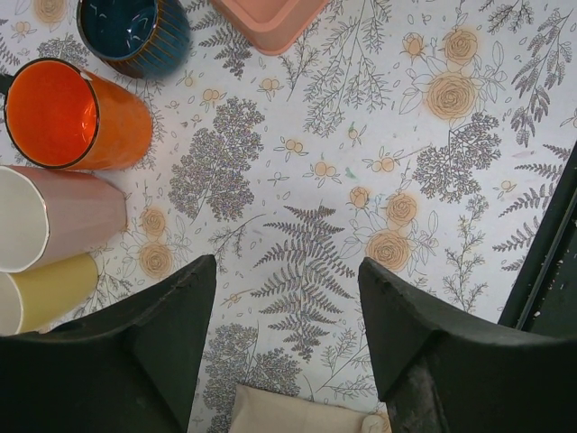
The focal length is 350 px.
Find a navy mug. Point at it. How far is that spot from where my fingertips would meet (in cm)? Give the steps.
Where the fingertips would meet: pixel (285, 265), depth ≈ 14.9 cm
Navy mug: pixel (135, 32), depth ≈ 34.2 cm
Forward = object depth − fingertip depth = 34.2 − 14.9 = 19.3 cm
Right of the fingertips ≈ -14.9 cm
Down from the fingertips ≈ -20.4 cm
Straight-line distance = √(forward² + right² + down²) = √(19.3² + (-14.9)² + (-20.4)²) = 31.8 cm
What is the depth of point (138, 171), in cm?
36.5
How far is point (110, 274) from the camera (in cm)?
38.4
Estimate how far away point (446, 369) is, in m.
0.067
